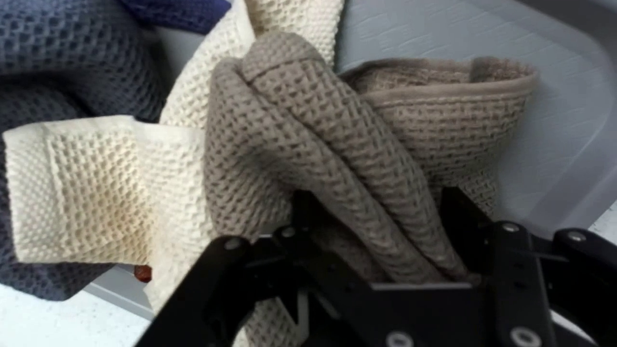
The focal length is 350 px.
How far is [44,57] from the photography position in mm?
145

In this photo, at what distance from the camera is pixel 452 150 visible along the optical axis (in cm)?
14.0

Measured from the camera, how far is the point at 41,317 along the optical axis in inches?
12.63

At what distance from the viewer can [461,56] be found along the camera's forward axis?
0.17m

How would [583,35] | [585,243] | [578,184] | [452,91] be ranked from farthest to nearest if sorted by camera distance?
[578,184]
[583,35]
[452,91]
[585,243]

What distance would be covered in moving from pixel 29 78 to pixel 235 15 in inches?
3.88

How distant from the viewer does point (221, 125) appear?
0.398ft

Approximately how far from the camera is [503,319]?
7.3 cm

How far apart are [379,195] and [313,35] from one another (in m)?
0.09

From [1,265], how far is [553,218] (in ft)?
0.96

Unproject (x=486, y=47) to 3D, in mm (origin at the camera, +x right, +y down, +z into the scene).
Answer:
(82, -57, 167)

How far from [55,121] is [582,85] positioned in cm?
25.3

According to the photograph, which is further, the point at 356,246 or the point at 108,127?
the point at 108,127

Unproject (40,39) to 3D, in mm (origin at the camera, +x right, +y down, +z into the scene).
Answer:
(-110, -53, 143)

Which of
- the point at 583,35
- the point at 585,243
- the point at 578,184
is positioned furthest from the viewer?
the point at 578,184

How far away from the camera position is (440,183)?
0.15 meters

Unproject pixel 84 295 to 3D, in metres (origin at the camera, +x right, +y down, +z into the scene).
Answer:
(-0.192, 0.107, 0.297)

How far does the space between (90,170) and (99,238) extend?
1.36 inches

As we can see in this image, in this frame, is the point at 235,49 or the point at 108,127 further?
the point at 108,127

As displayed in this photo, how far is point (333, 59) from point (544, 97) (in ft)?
0.34

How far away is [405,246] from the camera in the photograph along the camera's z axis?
0.421 feet

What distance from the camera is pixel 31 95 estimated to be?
166 millimetres
